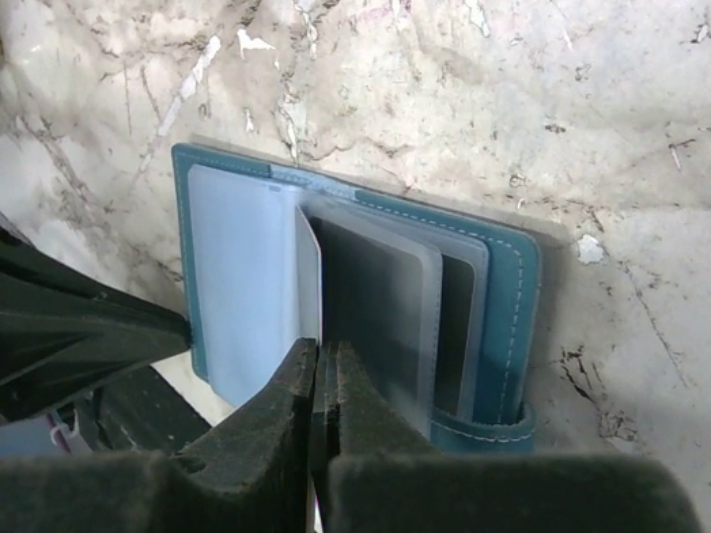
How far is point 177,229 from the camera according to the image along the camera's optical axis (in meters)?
0.26

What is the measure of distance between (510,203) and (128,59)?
0.20 m

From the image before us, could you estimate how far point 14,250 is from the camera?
22.7cm

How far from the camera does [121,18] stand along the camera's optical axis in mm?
256

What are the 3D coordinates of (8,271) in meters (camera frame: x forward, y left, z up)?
(0.224, 0.133, -0.002)

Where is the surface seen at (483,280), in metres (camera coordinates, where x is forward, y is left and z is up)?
(0.136, -0.029, -0.003)

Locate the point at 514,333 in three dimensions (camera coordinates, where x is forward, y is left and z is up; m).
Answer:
(0.135, -0.036, -0.015)

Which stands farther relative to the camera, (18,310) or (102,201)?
(102,201)

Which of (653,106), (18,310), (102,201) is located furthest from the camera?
(102,201)

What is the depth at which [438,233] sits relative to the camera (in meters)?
0.14

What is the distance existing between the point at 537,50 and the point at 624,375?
0.07 meters

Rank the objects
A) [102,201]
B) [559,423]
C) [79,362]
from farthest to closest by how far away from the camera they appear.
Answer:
[102,201] → [79,362] → [559,423]

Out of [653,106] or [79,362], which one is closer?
[653,106]

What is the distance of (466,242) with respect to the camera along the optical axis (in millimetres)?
137

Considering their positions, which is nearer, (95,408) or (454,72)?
(454,72)

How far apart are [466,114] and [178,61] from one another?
0.450 ft

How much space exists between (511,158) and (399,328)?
0.05m

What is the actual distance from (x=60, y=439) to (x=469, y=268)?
454mm

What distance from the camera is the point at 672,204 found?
0.11 metres

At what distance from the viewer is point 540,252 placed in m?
0.13

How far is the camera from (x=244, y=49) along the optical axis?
199 millimetres

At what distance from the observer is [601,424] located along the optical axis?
0.440ft

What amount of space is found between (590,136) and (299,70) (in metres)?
0.09
